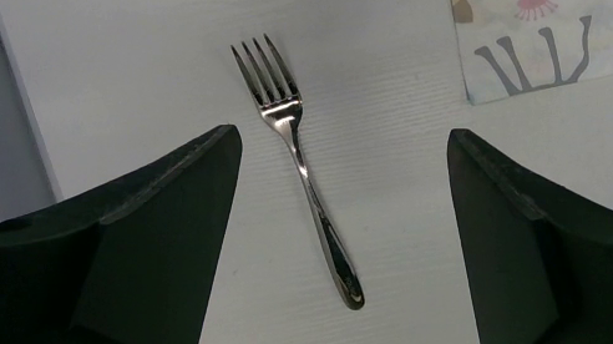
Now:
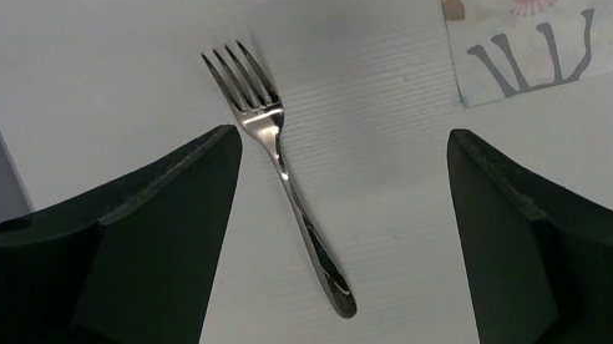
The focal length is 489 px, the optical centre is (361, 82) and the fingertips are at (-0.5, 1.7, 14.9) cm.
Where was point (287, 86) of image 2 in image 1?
[306, 80]
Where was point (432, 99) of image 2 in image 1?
[442, 96]
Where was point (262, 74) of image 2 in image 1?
[284, 66]
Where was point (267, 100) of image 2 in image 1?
[287, 92]
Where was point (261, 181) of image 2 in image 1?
[279, 171]
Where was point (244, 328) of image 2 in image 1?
[256, 317]
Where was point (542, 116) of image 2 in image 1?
[543, 115]
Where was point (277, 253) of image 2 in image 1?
[290, 243]
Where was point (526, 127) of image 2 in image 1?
[528, 126]
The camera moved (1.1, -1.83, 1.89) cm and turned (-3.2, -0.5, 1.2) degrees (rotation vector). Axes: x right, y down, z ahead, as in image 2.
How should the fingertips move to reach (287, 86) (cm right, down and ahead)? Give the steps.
Same point in image 1: (306, 80)
Lens distortion: small
With the camera's turn undone = (306, 80) rotated by (3.2, 0.5, -1.2) degrees = (310, 54)
Parallax in y = 54 - 86 = -32 px
Pixels from centre = 54 - 82 = -28 px
Depth = (focal length × move down - pixels from centre × move ahead) / parallax = (489 × (-1.83) - (-28) × 1.89) / (-32) = (-894.87 - (-52.92)) / (-32) = -841.95 / (-32) = 26.3 cm
Right of the camera = (x - centre x) × depth / focal length = (287 - 361) × 26.3 / 489 = -4.0 cm
Down from the camera = (y - centre y) × depth / focal length = (86 - 82) × 26.3 / 489 = 0.2 cm
Offset = (right, down, depth) - fingertips = (-4.0, 0.2, 26.3) - (-0.5, 1.7, 14.9) = (-3.5, -1.5, 11.4) cm
Between the fingers? no
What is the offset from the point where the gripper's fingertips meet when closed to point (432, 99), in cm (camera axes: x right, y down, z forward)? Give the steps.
Same point in image 1: (442, 96)
Lens distortion: small
With the camera's turn undone = (442, 96) rotated by (3.2, 0.5, -1.2) degrees = (446, 67)
Parallax in y = 67 - 99 = -32 px
Pixels from centre = 67 - 82 = -15 px
Depth = (focal length × move down - pixels from centre × move ahead) / parallax = (489 × (-1.83) - (-15) × 1.89) / (-32) = (-894.87 - (-28.35)) / (-32) = -866.52 / (-32) = 27.1 cm
Right of the camera = (x - centre x) × depth / focal length = (432 - 361) × 27.1 / 489 = 3.9 cm
Down from the camera = (y - centre y) × depth / focal length = (99 - 82) × 27.1 / 489 = 0.9 cm
Offset = (right, down, depth) - fingertips = (3.9, 0.9, 27.1) - (-0.5, 1.7, 14.9) = (4.4, -0.8, 12.2) cm
Between the fingers? no
